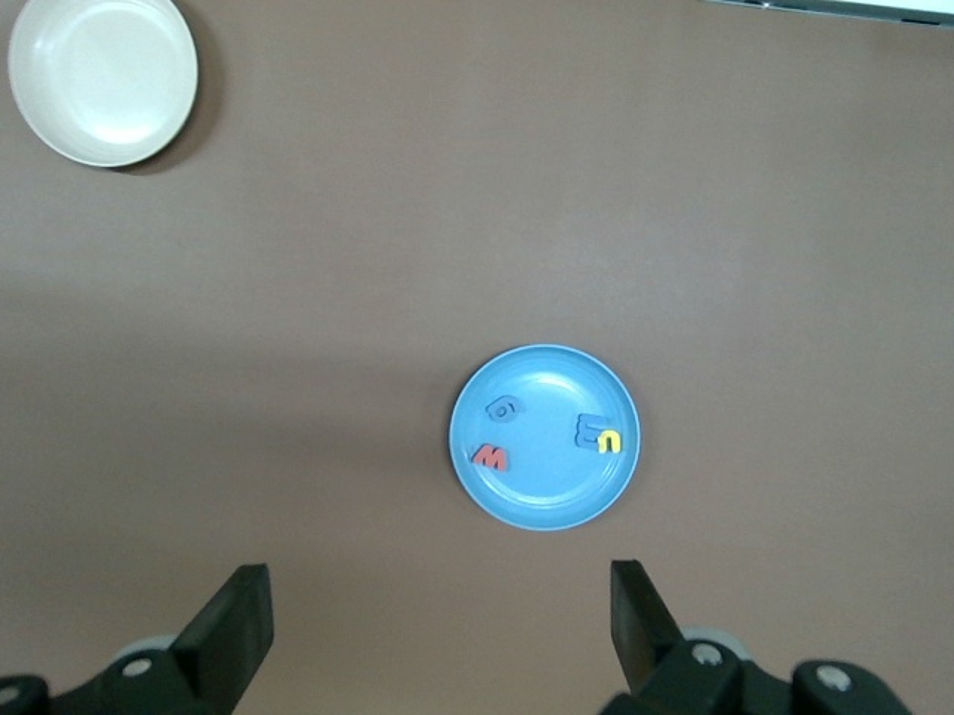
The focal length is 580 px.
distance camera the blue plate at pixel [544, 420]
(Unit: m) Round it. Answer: 0.62 m.
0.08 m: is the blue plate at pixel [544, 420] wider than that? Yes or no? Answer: yes
